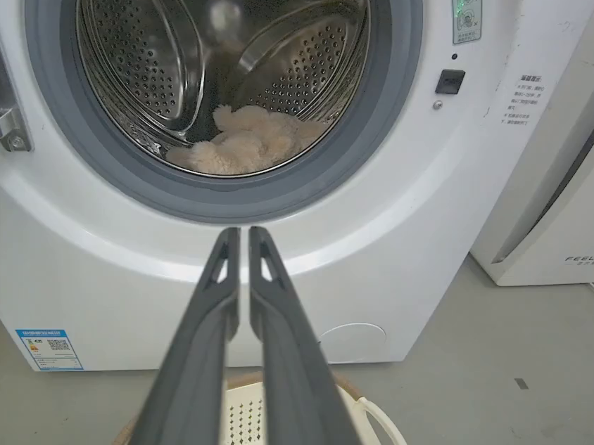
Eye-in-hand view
distance camera the spot at (x=463, y=226)
I need it in centimetres.
Answer: Approx. 43.0 cm
Which sits closer to the camera, the spot at (x=469, y=135) or the spot at (x=338, y=240), in this frame?
Answer: The spot at (x=469, y=135)
The spot at (x=65, y=361) farther than the spot at (x=393, y=55) by? I need it in centimetres.
Answer: Approx. 16.8 cm
I need to know if the spot at (x=374, y=1) is closer than 21 cm to the camera. True or false?
Answer: False
Depth reading at the spot at (x=343, y=281)? I need it in centimetres.
Answer: Approx. 45.7 cm
